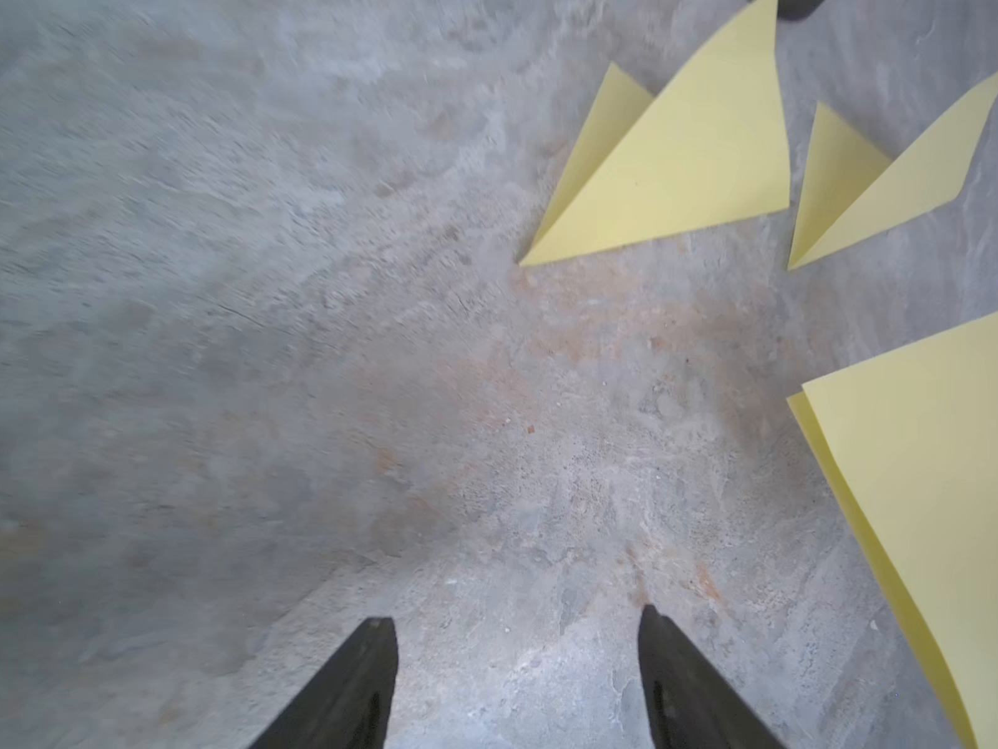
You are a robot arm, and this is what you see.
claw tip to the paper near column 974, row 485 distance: 19.1 centimetres
